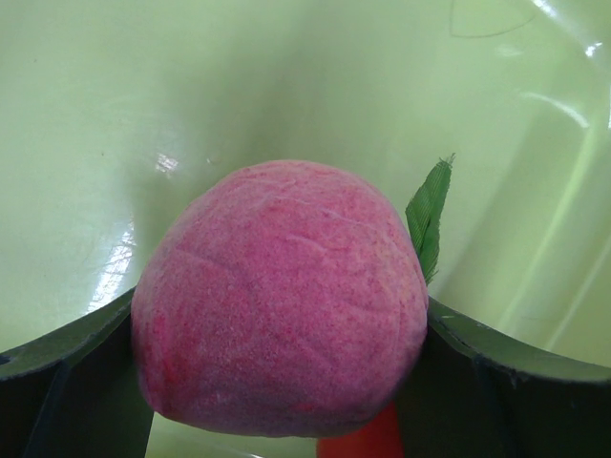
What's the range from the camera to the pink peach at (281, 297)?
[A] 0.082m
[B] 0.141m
[A] 0.082m
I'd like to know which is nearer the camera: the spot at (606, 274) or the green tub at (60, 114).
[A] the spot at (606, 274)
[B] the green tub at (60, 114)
[B] the green tub at (60, 114)
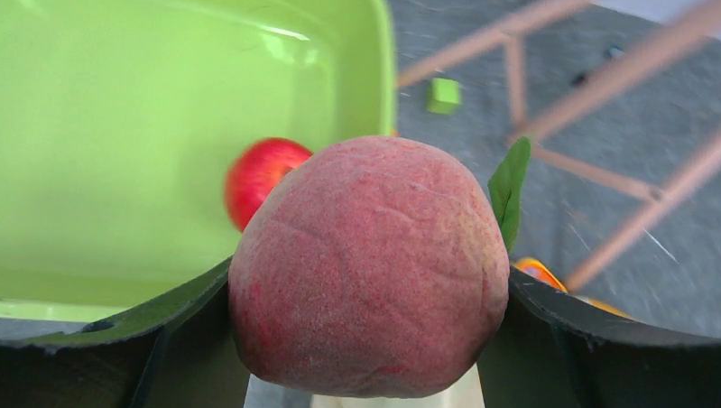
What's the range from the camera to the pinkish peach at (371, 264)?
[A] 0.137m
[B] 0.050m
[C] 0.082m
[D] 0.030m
[C] 0.082m
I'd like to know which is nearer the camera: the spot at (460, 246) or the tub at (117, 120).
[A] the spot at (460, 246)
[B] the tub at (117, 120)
[A] the spot at (460, 246)
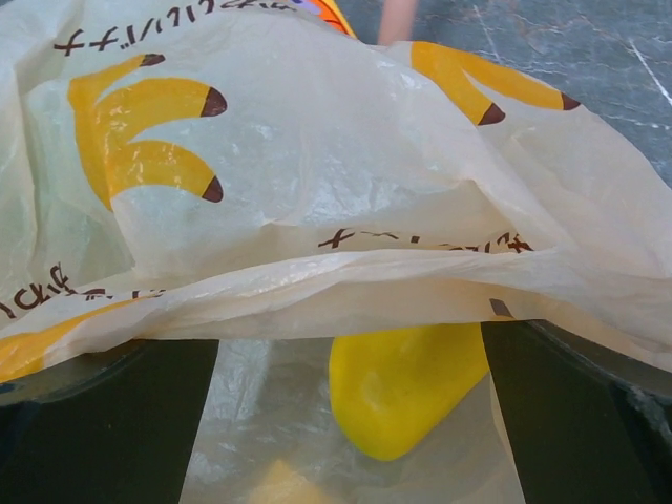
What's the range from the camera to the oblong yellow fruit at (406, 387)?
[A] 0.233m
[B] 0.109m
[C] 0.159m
[C] 0.159m
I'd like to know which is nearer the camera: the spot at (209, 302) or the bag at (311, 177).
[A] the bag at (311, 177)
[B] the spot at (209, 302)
[B] the spot at (209, 302)
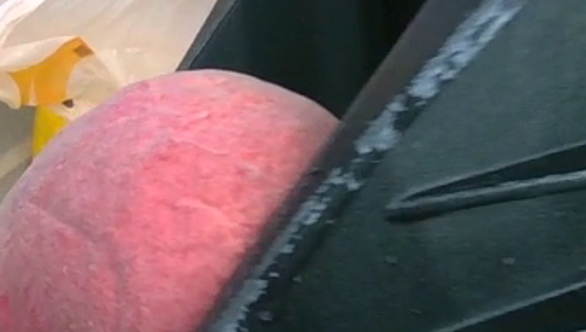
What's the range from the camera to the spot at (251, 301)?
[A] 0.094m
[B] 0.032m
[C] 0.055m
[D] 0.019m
[A] 0.094m
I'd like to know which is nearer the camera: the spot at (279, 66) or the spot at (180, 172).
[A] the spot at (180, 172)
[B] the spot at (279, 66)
[A] the spot at (180, 172)
